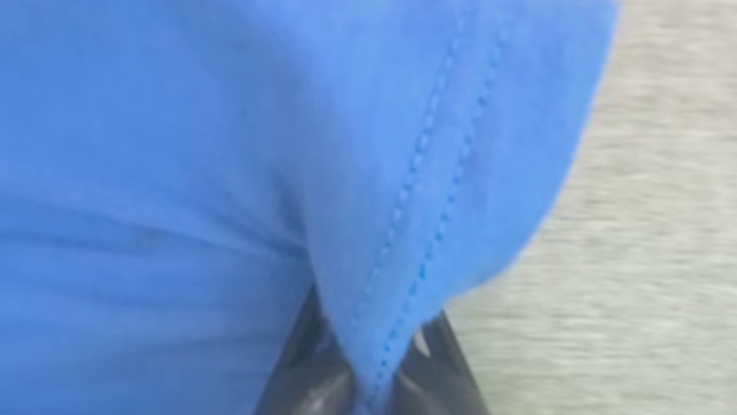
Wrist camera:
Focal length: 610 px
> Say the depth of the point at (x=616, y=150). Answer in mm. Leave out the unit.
99
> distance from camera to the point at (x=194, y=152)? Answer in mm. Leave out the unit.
88
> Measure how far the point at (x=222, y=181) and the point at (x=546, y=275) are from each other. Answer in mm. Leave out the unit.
54
